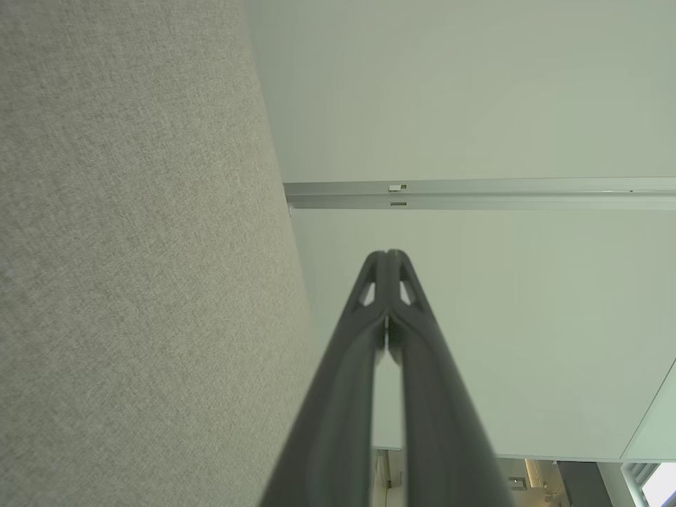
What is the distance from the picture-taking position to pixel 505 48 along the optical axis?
0.483m

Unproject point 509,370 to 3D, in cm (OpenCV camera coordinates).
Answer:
(45.7, 31.5, 88.7)

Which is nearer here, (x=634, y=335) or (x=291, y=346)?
(x=291, y=346)

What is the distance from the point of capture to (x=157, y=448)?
8.30 inches

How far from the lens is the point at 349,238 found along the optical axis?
758mm

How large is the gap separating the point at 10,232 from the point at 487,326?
859 millimetres

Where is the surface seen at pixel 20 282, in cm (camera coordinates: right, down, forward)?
(-12.0, 1.1, 13.9)

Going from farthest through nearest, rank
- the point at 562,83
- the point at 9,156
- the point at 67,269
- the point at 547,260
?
the point at 547,260 > the point at 562,83 > the point at 67,269 > the point at 9,156

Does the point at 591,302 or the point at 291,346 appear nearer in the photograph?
the point at 291,346

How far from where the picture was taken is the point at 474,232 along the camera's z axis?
682mm

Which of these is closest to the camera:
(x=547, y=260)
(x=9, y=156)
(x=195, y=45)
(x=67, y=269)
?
(x=9, y=156)

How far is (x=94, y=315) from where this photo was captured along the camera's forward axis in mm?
170

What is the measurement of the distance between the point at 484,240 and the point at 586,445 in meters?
0.852

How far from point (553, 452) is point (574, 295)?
0.658 metres

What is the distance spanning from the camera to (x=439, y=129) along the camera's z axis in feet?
1.890

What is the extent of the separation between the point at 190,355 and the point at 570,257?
71.8 cm

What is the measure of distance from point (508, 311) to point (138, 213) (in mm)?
790

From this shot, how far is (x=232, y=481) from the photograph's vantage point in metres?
0.290

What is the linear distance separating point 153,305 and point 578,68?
622 mm

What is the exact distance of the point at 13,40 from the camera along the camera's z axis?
5.09 inches

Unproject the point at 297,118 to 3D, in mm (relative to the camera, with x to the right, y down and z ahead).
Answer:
(-71, -241, 620)

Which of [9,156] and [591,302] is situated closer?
[9,156]

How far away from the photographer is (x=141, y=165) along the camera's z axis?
0.632 feet
